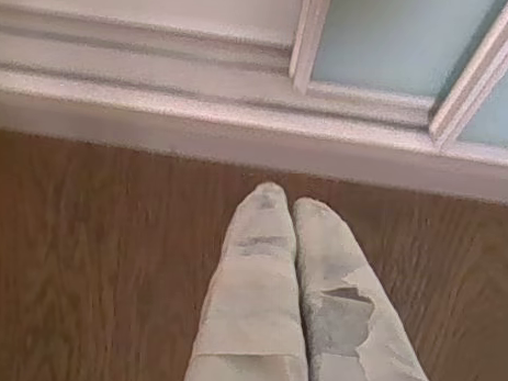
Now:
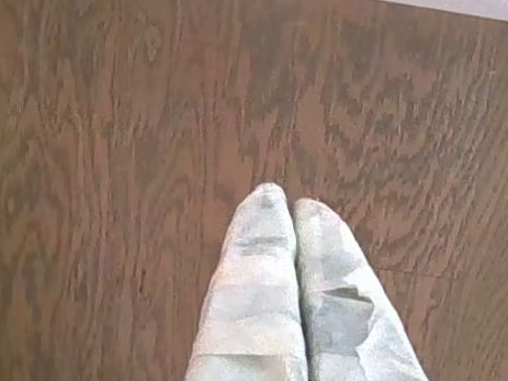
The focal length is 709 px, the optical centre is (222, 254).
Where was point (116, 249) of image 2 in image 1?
[118, 378]
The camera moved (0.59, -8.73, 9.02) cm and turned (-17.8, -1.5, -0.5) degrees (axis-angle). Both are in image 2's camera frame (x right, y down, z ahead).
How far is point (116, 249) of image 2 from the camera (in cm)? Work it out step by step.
Match in image 1: (118, 378)
Lens distortion: small
With the camera's turn undone = (118, 378) rotated by (17.8, 1.5, 0.5) degrees = (137, 155)
Parallax in y = 155 - 249 = -94 px
Pixels from centre = 155 - 254 = -99 px
Depth = (focal length * move down - pixels from centre * move ahead) / parallax = (709 * (-8.73) - (-99) * 9.02) / (-94) = (-6189.57 - (-892.98)) / (-94) = -5296.59 / (-94) = 56.3 cm
